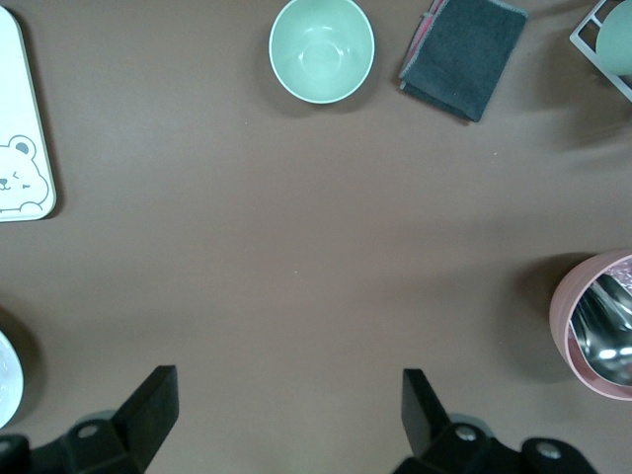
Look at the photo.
Where along the depth axis is pixel (x=612, y=442), counting from the camera? 0.60 meters
depth of pixel (x=382, y=397) 0.58 meters
the depth at pixel (x=394, y=196)? 0.52 meters
What's the distance between pixel (x=267, y=126) and pixel (x=539, y=391)? 0.56 meters
Report the depth value at pixel (x=509, y=198). 0.52 meters
From this vantage point, how far off is pixel (x=539, y=391)? 0.58 meters
How far is pixel (x=317, y=79) from me, looking through this camera? 0.48 meters
